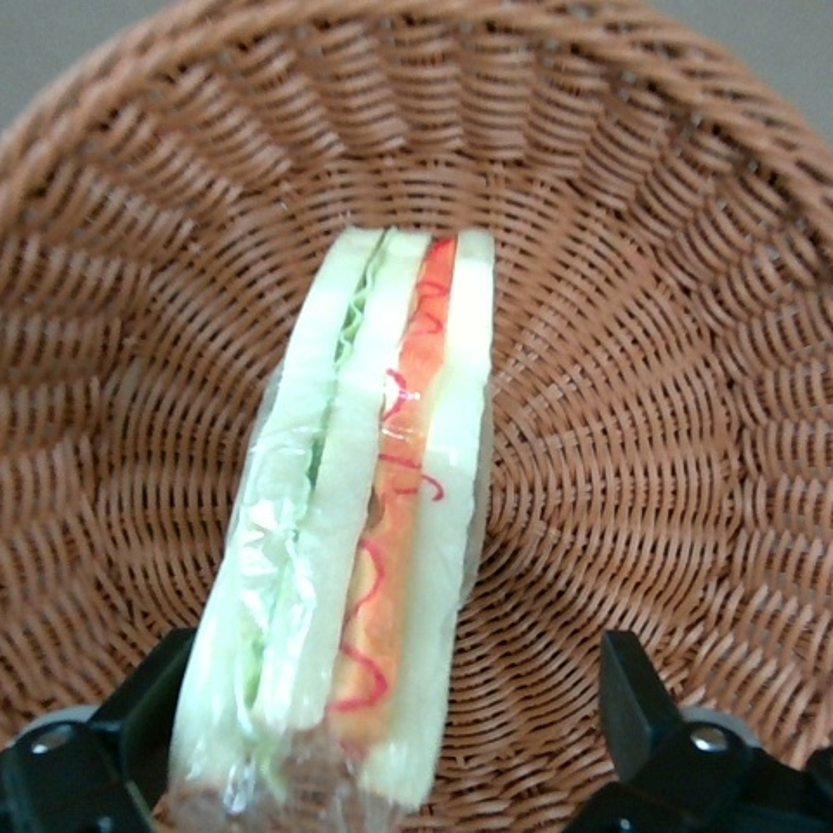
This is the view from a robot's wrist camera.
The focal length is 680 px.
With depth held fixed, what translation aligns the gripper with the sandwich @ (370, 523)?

left by 0.6cm, up by 3.7cm

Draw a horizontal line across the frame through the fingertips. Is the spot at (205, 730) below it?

yes

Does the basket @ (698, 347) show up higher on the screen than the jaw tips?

yes

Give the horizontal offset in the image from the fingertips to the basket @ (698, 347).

right by 9.6cm

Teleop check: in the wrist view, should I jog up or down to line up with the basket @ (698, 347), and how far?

up by 6.7cm

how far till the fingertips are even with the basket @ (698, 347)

approximately 8.3cm

